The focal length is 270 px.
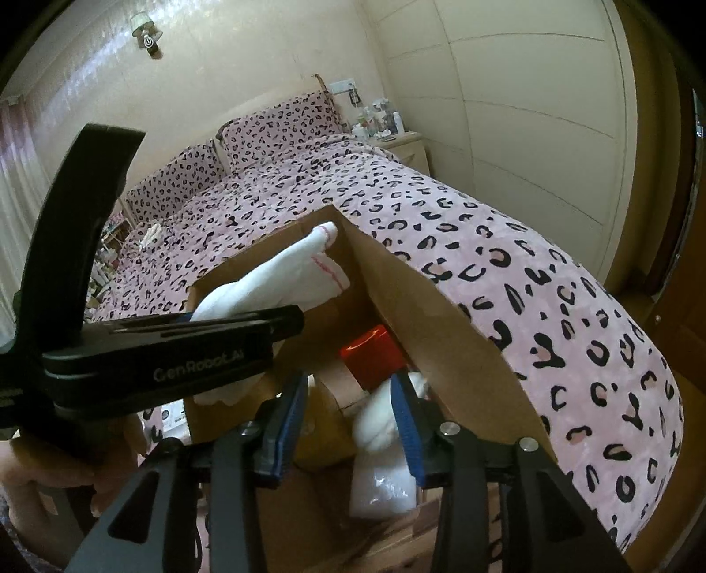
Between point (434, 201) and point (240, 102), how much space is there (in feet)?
5.156

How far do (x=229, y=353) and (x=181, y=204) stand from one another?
1821 mm

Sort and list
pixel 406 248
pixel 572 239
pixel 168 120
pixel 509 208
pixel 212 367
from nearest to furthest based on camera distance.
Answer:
pixel 212 367 → pixel 406 248 → pixel 572 239 → pixel 509 208 → pixel 168 120

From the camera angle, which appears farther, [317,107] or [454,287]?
[317,107]

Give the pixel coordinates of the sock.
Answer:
(273,282)

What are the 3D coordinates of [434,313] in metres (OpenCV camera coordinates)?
(0.048, 0.005, 0.144)

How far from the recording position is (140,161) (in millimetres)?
1248

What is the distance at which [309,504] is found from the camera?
17.9 cm

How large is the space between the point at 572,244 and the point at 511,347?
0.829 m

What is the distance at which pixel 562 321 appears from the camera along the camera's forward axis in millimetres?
248

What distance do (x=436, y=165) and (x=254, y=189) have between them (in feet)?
3.623

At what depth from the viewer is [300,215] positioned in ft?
2.123

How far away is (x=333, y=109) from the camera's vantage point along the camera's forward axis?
53.69 inches

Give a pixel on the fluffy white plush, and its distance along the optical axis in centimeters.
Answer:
(379,425), 20.9 centimeters

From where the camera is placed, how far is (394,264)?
0.162m

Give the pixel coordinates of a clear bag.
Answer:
(384, 485)

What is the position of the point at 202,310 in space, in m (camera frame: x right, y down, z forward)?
(-0.072, 0.003, 0.122)

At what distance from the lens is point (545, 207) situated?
0.780 metres

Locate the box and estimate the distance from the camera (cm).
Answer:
(441,335), 14.8 cm

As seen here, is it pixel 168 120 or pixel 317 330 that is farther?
pixel 168 120

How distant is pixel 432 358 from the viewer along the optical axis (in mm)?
175
